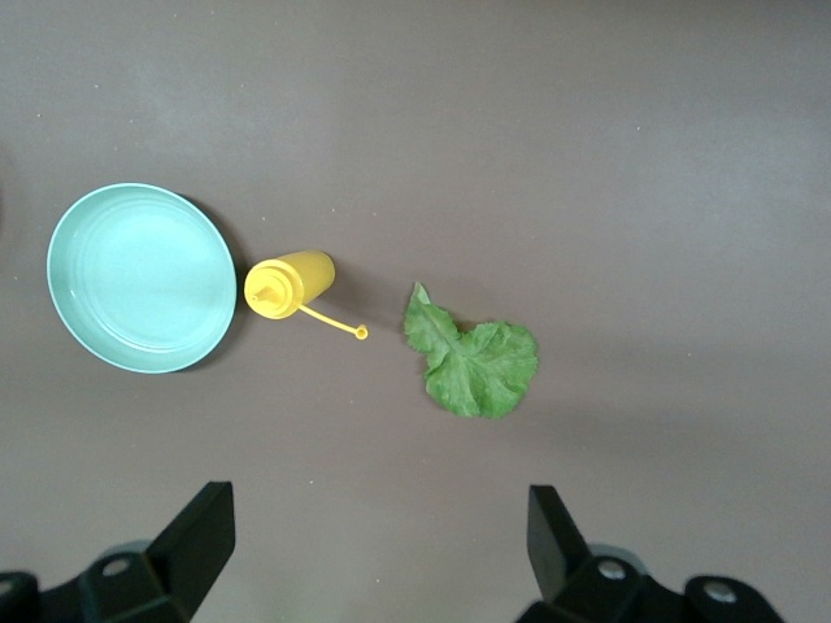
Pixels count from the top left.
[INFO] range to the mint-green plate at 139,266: 21.0 in
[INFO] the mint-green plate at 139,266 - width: 7.9 in
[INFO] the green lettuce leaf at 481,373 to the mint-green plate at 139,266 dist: 15.1 in
